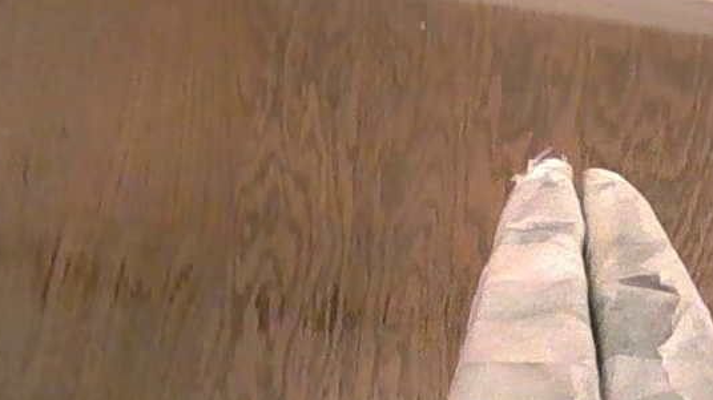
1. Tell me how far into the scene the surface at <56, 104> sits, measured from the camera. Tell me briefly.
The surface at <56, 104> sits about 0.724 m away.
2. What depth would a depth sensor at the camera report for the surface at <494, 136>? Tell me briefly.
Looks like 0.669 m.
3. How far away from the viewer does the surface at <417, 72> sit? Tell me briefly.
The surface at <417, 72> sits about 0.691 m away.
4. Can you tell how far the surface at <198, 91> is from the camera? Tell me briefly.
Looks like 0.711 m.
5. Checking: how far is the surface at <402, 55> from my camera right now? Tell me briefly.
Approximately 0.697 m.
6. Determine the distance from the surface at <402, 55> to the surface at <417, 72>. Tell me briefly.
I'd say 0.019 m.
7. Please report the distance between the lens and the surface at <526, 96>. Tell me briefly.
It's roughly 0.674 m from the lens.
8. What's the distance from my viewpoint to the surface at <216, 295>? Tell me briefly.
0.669 m.
